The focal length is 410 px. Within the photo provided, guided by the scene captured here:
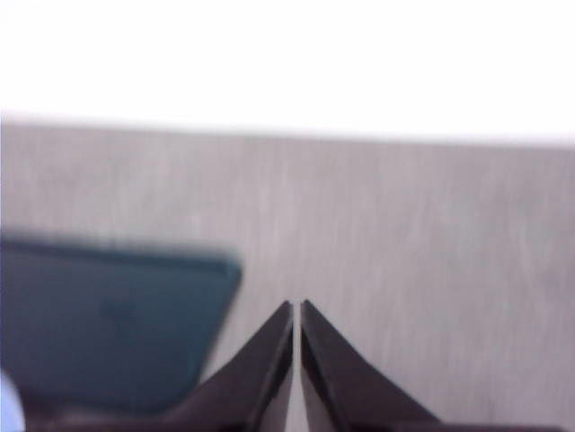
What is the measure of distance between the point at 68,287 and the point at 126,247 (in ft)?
0.212

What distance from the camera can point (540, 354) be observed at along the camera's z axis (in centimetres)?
29.0

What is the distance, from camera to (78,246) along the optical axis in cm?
38.2

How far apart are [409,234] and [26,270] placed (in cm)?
35.8

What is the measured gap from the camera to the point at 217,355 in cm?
28.2

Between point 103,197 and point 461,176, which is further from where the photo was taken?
point 461,176

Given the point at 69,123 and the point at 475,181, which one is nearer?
the point at 475,181

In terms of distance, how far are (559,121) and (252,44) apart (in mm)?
515

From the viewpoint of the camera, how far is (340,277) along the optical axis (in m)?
0.362

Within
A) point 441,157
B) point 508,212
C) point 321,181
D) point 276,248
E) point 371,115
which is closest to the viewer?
point 276,248

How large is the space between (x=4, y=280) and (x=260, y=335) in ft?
1.095

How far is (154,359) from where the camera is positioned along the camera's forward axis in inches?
10.68

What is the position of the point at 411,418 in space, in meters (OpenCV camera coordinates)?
(0.019, 0.033, 0.067)

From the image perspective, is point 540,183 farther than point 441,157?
No

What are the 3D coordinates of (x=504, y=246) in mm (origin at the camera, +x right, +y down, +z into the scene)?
(210, 31, 411)

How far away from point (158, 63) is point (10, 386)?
1.849ft

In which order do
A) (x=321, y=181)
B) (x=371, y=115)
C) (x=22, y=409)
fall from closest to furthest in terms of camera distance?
(x=22, y=409), (x=321, y=181), (x=371, y=115)

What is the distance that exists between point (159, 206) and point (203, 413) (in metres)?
0.428

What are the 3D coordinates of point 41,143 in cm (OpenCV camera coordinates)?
(-39.9, -11.2, 64.3)

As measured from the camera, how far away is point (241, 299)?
0.332 meters

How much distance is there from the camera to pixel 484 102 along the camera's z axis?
2.177ft

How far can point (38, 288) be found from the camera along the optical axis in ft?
1.076

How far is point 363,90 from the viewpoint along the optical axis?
672 mm
